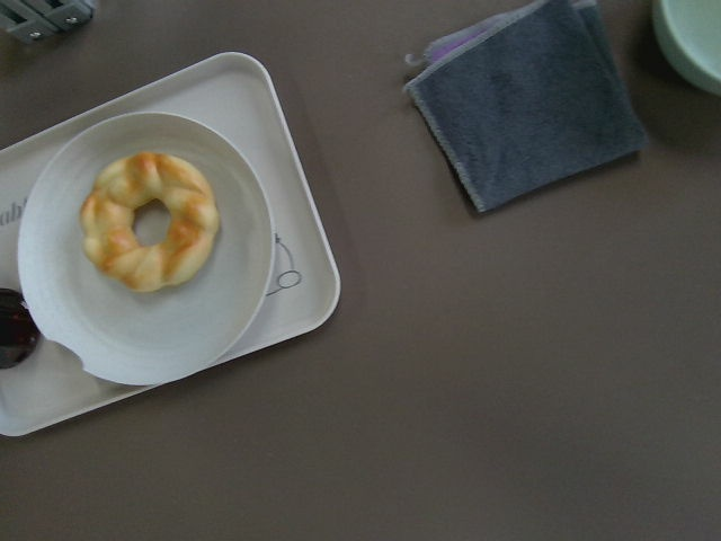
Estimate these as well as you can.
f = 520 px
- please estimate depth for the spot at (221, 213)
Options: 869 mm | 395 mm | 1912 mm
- 395 mm
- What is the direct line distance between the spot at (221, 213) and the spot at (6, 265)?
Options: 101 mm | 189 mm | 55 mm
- 189 mm
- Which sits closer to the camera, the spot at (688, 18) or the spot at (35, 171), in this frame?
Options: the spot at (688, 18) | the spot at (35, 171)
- the spot at (688, 18)
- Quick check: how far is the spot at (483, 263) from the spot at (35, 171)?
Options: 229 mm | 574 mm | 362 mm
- 362 mm
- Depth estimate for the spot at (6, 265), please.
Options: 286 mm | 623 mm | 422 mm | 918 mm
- 422 mm
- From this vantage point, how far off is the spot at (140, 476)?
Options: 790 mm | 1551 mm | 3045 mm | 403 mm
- 403 mm
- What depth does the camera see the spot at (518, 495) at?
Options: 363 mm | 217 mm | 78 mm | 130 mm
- 363 mm
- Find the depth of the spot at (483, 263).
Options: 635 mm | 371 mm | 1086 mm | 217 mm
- 371 mm
